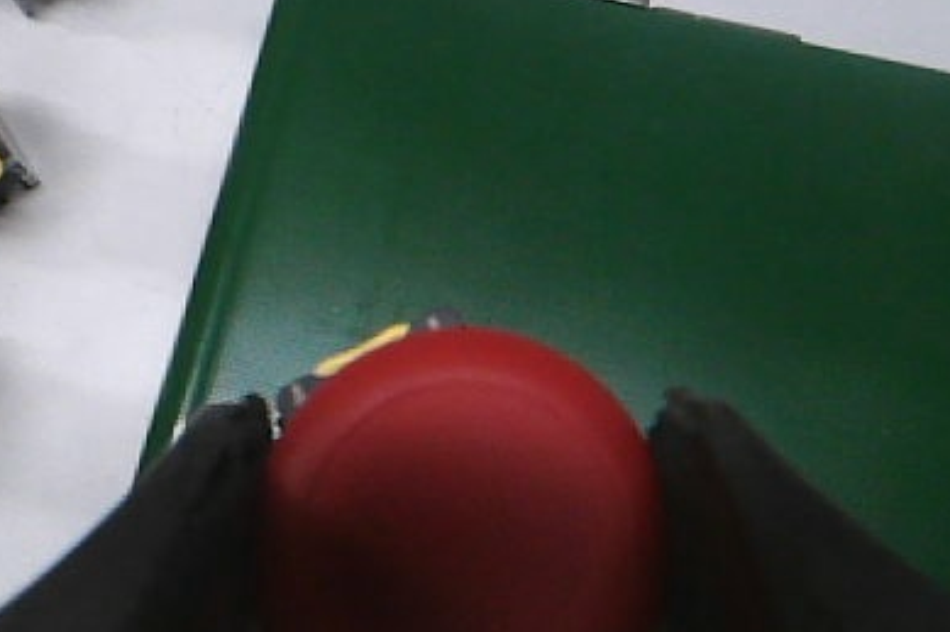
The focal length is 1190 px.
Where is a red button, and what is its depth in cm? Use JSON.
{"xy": [467, 547], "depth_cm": 10.7}
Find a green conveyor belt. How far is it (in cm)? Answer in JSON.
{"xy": [770, 289], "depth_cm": 24.0}
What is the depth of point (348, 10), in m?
0.252
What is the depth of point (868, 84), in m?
0.252
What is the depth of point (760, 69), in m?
0.252
